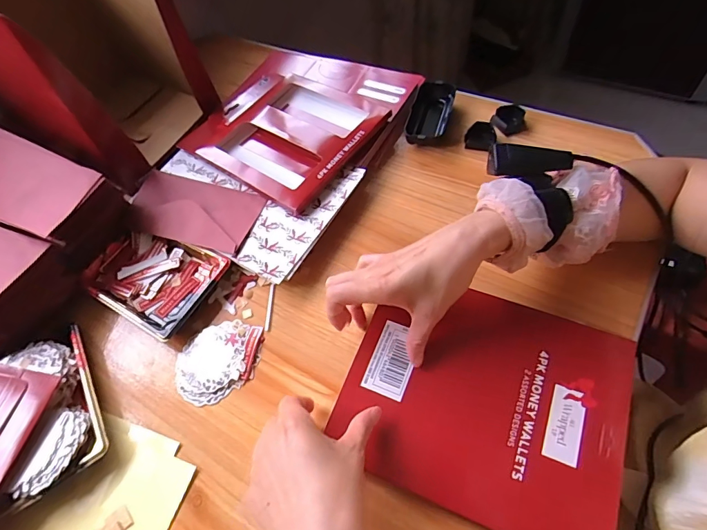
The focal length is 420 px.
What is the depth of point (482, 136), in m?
0.53
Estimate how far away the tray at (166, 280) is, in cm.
48.9
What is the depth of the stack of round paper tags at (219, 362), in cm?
43.4
